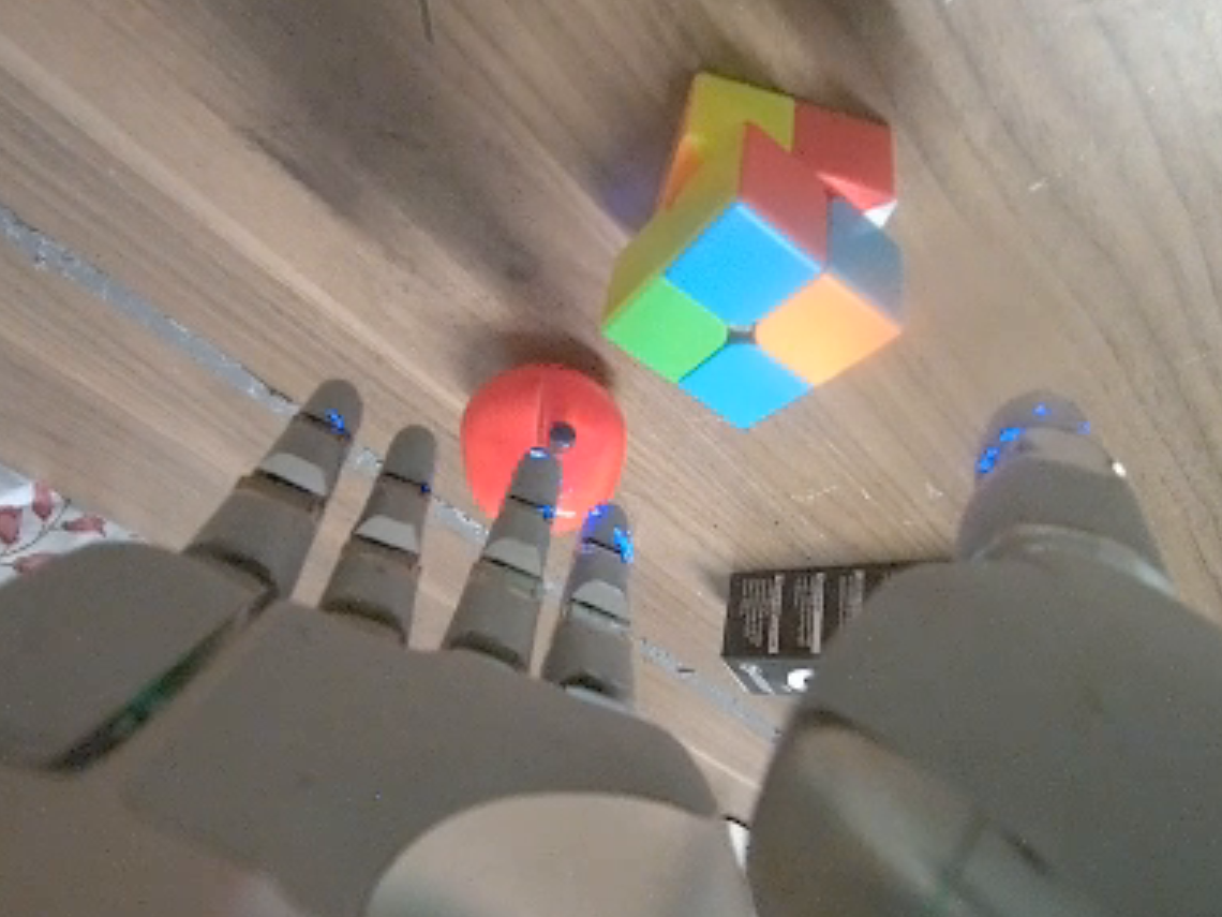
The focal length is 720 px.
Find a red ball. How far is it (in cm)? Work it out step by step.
Location: (541, 407)
Endpoints: (465, 425), (621, 462)
Apparent size = √((621 - 465)² + (462 - 425)²) = 160 px
Real size ≈ 5.5 cm
Distance from the camera = focal length × real size / apparent size = 720 × 5.5 / 160 = 24.8 cm
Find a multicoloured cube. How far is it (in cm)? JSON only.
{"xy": [754, 287], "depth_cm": 15.4}
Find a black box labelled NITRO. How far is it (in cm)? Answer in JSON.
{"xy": [789, 603], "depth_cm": 33.4}
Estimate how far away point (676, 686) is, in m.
0.50
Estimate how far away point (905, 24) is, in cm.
15.2
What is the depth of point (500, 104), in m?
0.19
